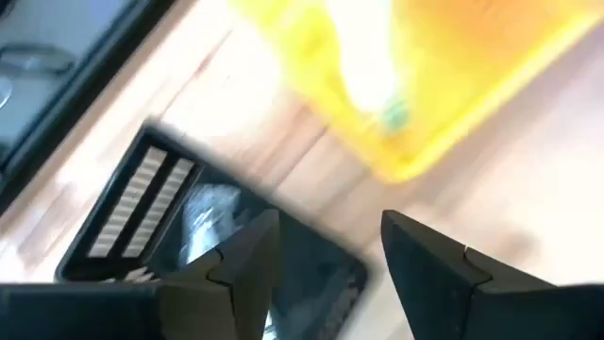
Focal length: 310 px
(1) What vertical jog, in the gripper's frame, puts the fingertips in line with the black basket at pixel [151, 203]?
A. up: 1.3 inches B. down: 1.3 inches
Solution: B.
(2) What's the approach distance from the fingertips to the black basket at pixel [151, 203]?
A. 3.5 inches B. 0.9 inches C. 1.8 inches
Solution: A.
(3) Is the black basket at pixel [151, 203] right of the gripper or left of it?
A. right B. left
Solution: B.
